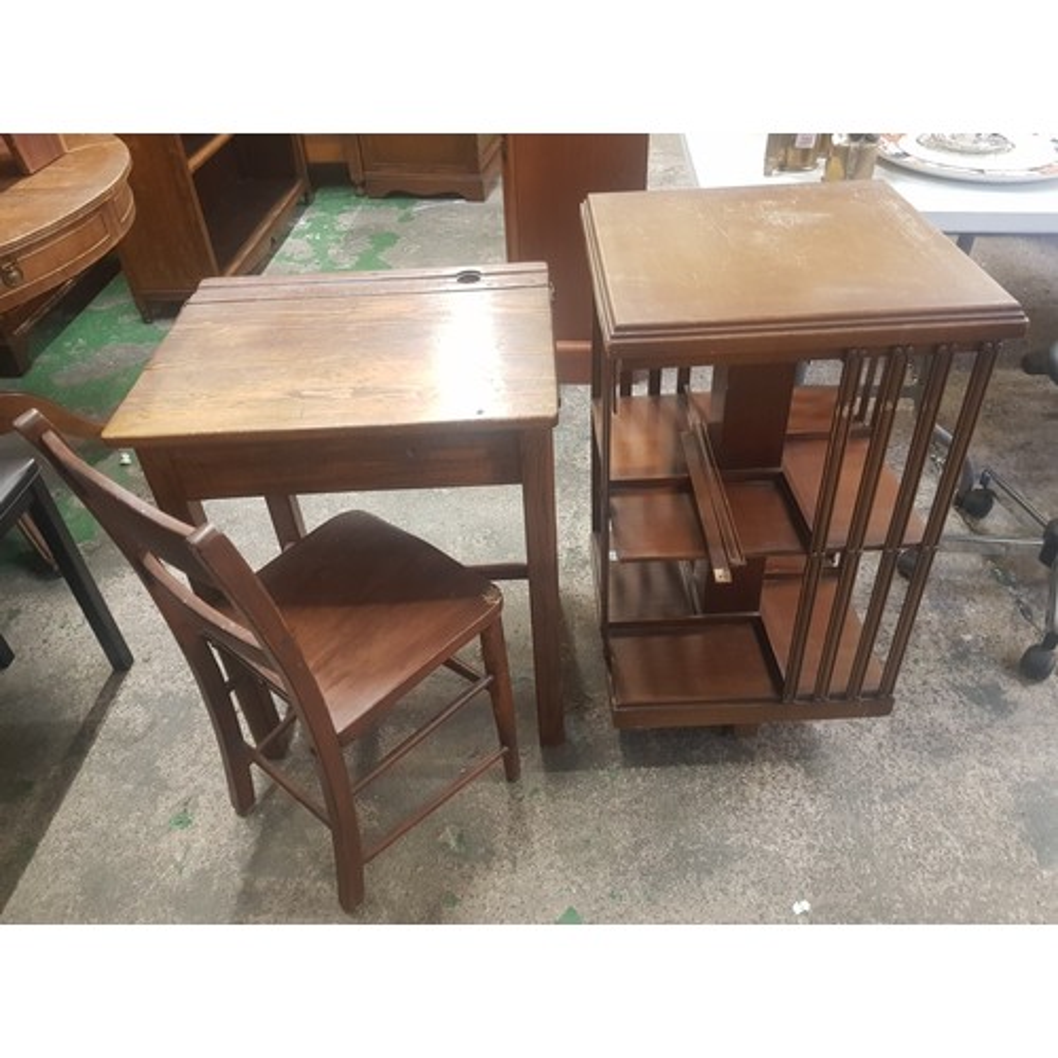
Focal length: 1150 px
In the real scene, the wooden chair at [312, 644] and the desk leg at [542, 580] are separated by 0.3 meters, point to point.
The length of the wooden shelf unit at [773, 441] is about 0.7 meters.
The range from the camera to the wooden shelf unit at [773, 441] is 1.6 meters.
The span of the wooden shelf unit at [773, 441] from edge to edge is 0.5 meters.
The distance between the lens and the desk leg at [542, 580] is 1.6 meters.
